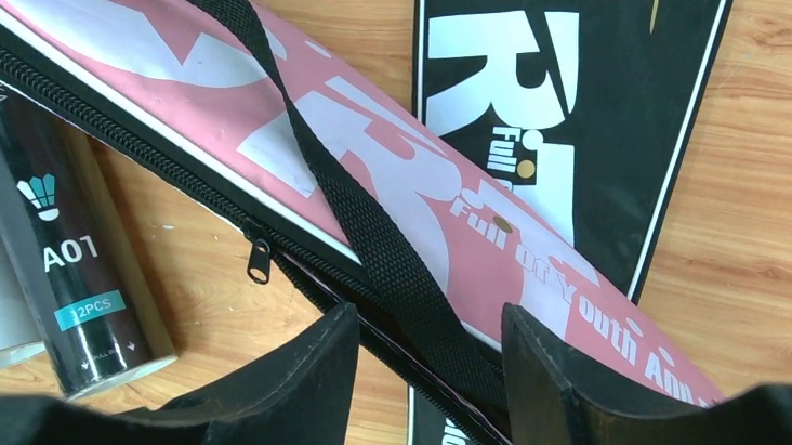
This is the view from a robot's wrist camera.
gripper needs to line up with the zipper teeth located at 171,168 — move left or right?
Answer:
left
which way does the black strap located at 406,287 need to move to get to the pink cover located at 152,46? left or right?
Answer:
left
In the displayed image, does the black strap located at 406,287 lie down or up relative to the pink cover located at 152,46?
Answer:
down
Vertical direction only, in the image: which way is the black strap located at 406,287 from the zipper teeth located at 171,168, up or down?
Answer:
down
